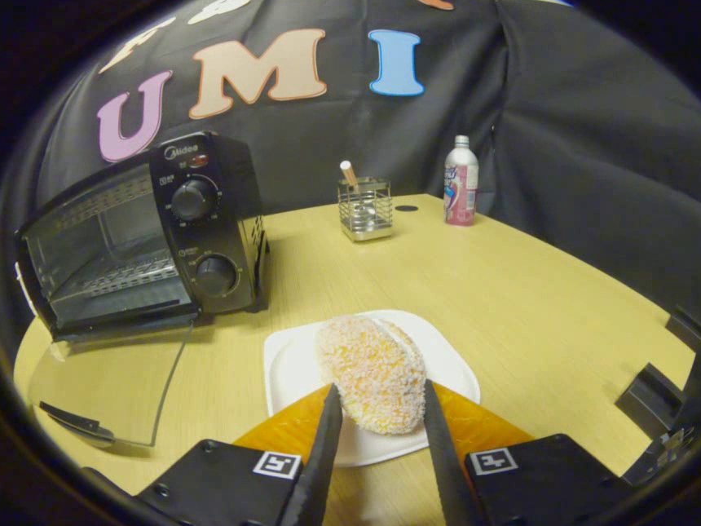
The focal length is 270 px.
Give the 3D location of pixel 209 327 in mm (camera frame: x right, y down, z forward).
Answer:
(-151, 73, 246)

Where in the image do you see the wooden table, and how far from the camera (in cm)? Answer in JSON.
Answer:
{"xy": [550, 307], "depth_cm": 22.0}

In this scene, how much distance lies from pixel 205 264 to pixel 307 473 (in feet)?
0.652

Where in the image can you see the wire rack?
[118, 277]

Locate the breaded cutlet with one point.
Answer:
[372,372]

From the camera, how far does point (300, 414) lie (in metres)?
0.101

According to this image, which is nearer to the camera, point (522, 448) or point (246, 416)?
point (522, 448)

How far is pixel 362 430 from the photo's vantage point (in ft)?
0.400

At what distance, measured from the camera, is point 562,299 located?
0.228m

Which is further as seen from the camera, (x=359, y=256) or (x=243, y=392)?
(x=359, y=256)

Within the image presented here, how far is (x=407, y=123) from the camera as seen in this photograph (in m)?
0.629

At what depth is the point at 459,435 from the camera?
0.244ft

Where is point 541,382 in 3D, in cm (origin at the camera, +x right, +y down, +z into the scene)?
(13.6, 9.8, 13.7)

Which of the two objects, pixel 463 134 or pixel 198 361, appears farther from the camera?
pixel 463 134

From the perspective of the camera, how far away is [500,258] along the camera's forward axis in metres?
0.341

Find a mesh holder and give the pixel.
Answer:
(365, 212)

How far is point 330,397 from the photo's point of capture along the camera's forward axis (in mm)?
118

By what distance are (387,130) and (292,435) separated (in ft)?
2.438

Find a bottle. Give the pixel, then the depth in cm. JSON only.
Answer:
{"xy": [460, 183], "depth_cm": 43.0}

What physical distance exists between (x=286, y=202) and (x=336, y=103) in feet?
1.076

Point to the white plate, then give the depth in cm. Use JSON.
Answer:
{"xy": [451, 363], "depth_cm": 16.7}

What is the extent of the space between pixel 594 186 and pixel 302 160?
2.532 feet

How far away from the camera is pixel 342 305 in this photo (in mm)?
266
